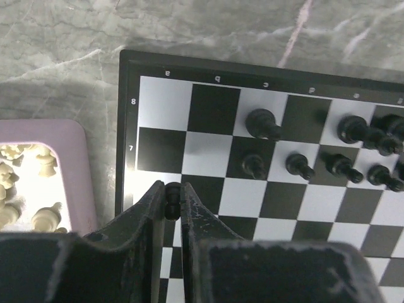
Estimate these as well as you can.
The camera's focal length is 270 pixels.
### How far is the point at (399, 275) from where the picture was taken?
0.254 m

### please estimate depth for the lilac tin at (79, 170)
0.176 m

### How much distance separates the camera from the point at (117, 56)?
0.177 m

